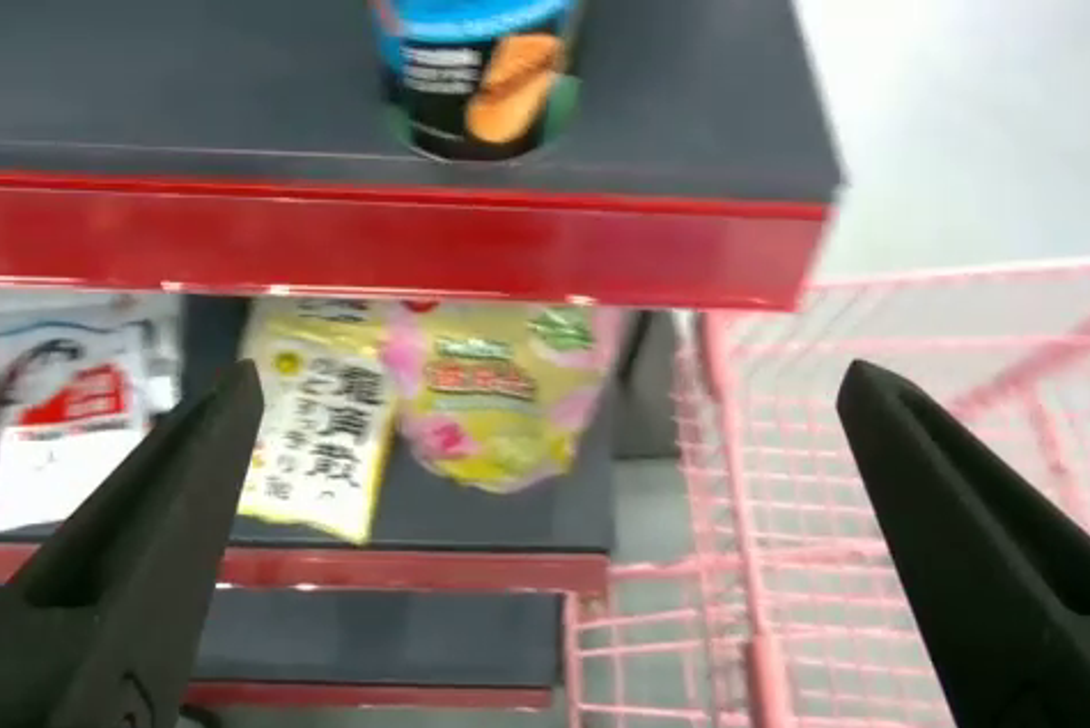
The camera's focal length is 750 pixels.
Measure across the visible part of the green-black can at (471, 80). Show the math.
True span ~ 5.6 cm
Edge pixels: (384, 80), (574, 80)
Span in the image = 574 - 384 = 190 px
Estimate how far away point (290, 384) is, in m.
0.646
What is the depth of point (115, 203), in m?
0.236
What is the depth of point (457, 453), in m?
0.596
